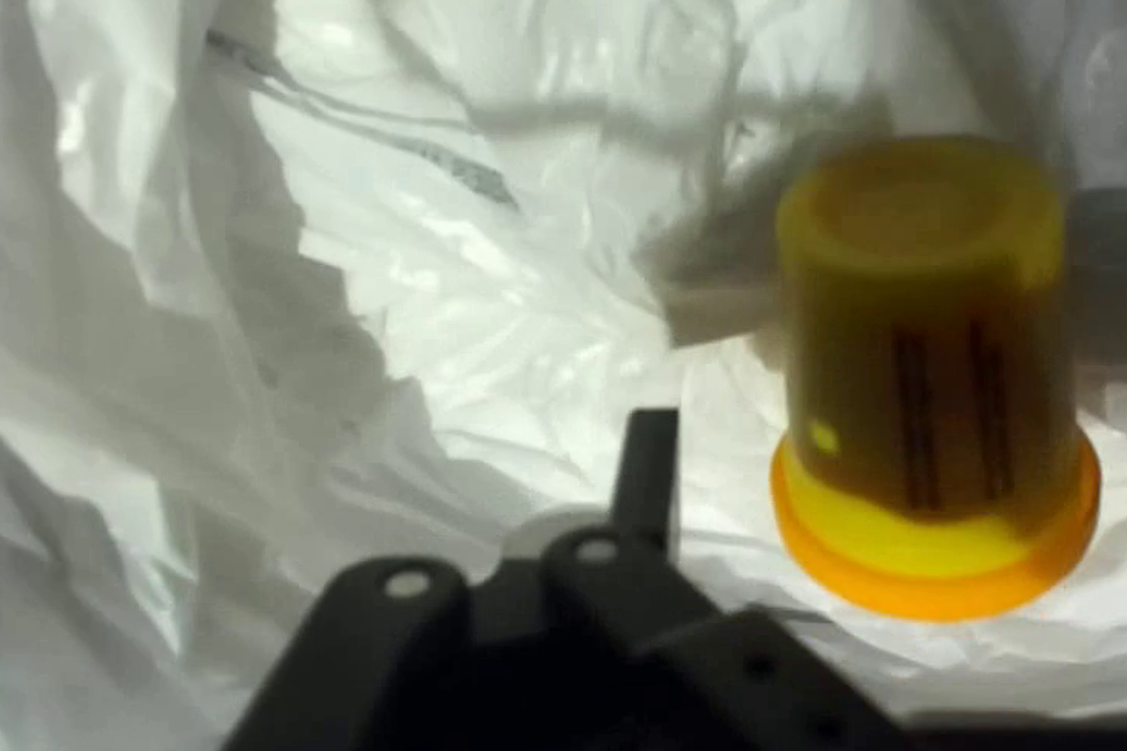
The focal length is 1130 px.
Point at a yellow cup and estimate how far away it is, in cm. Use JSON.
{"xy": [935, 458], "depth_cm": 15.4}
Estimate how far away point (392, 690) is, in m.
0.097
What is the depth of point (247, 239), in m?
0.182
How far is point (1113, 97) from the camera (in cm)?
14.7
